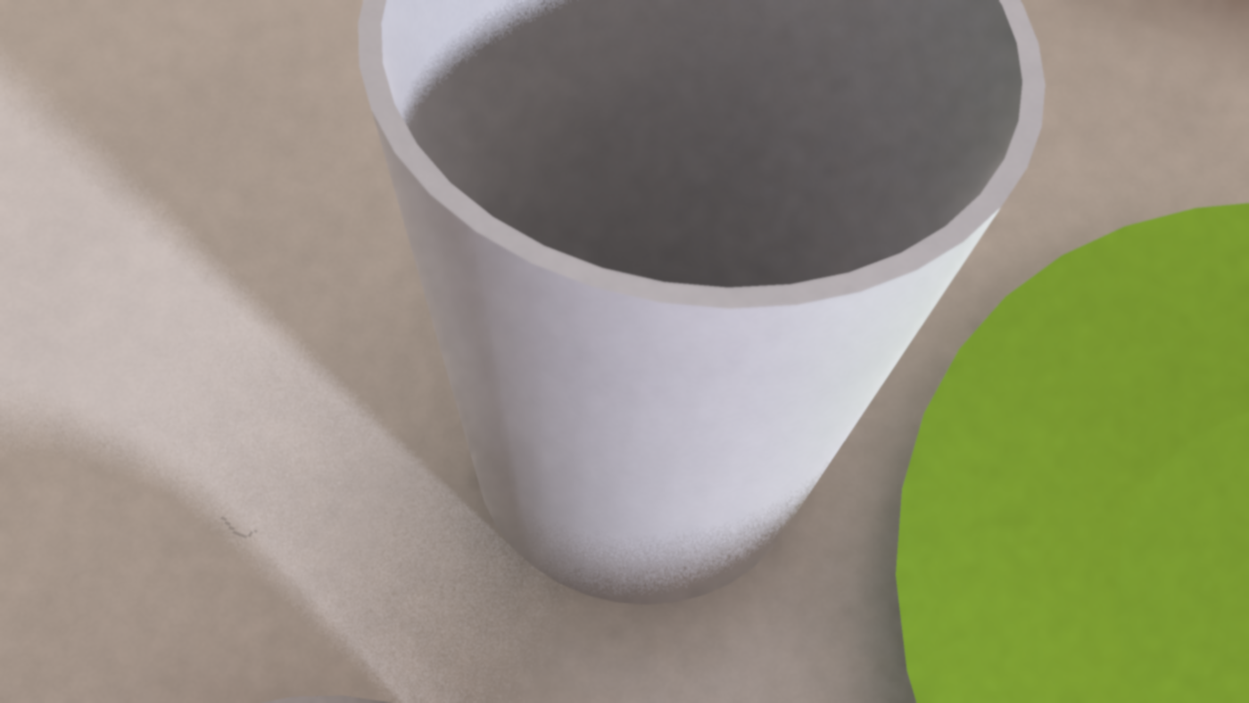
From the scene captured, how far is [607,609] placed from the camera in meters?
0.26

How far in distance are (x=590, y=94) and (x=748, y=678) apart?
107mm

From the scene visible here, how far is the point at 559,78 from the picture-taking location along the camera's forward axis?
0.785ft

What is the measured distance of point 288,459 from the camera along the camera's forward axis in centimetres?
27.2

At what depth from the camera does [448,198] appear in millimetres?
169

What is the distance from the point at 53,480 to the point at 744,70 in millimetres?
148

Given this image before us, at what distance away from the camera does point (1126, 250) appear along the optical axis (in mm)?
297

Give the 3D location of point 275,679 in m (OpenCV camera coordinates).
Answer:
(-0.061, 0.057, 0.247)

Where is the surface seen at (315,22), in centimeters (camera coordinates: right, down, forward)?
(-7.4, -7.9, 34.0)

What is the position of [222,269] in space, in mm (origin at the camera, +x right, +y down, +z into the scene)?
(-84, -17, 297)

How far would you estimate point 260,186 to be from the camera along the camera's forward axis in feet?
1.02

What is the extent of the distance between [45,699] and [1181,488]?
0.21 m

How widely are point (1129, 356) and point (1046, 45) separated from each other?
102 millimetres

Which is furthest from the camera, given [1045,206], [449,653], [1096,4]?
[1096,4]

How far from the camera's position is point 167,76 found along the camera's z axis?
327mm

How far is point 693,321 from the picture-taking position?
16.6 cm

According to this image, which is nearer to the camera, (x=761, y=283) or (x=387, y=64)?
(x=387, y=64)

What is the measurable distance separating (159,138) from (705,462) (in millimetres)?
173

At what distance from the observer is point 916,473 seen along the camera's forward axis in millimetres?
262

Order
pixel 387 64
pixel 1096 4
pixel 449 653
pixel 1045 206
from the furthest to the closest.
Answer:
pixel 1096 4
pixel 1045 206
pixel 449 653
pixel 387 64

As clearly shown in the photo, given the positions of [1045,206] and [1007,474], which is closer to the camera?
[1007,474]

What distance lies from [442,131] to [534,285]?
60 millimetres
